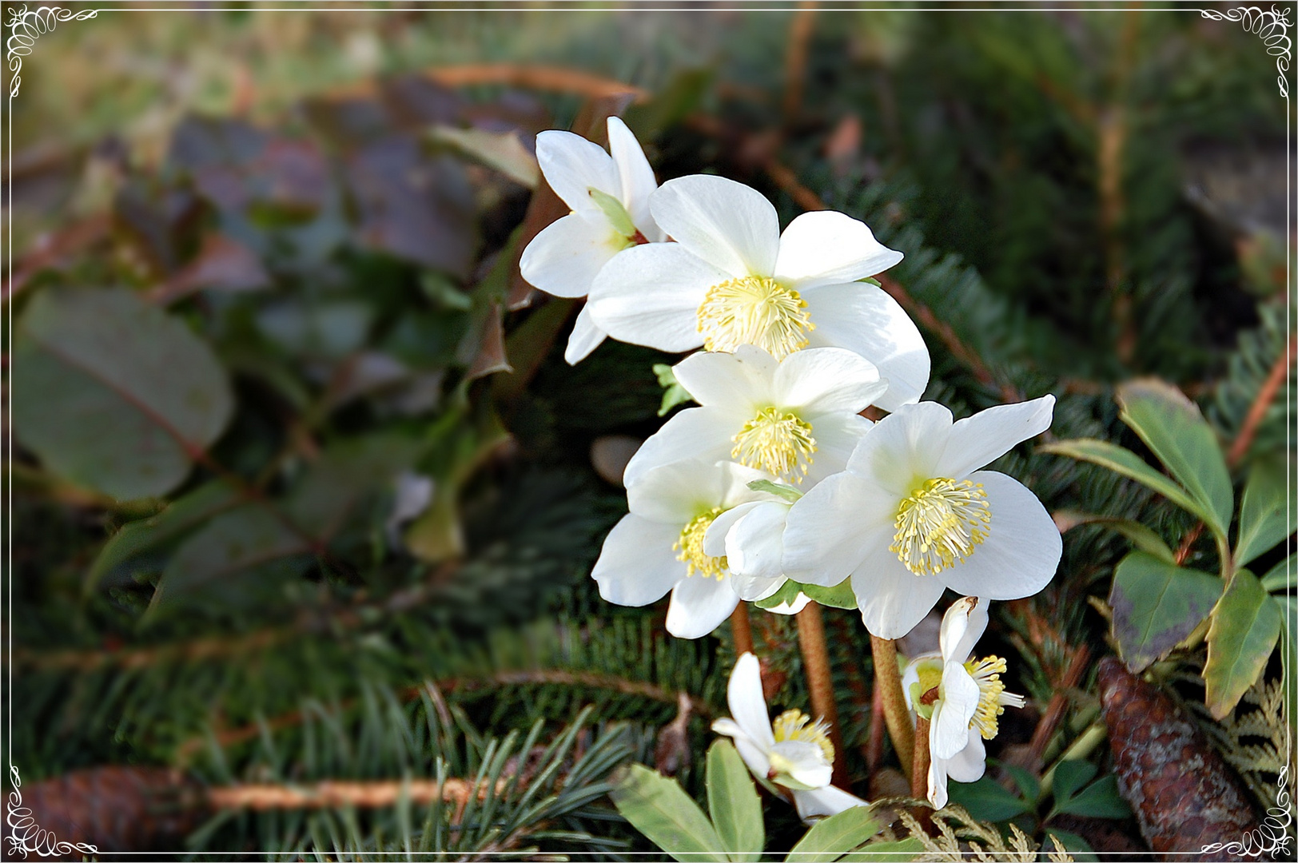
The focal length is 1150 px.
### Can you tell whether the flower stalk cluster located at 796,455 is broader than 10 inches?
[A] Yes [B] No
[B] No

### Depth estimate for the pine cone located at 1171,771, please.
[A] 22.5 inches [B] 5.6 inches [C] 11.2 inches [D] 45.1 inches
[C] 11.2 inches

### how long is the thing, the flower stalk cluster located at 796,455
[A] 2.1 inches [B] 6.9 inches [C] 3.8 inches [D] 12.6 inches
[B] 6.9 inches

### Guess how far the dark green leaf located at 1239,642 is from the lens.
[A] 10.7 inches [B] 5.0 inches
[A] 10.7 inches

### What's the dried brown stem located at 822,683's width (inches)?
0.3 inches.

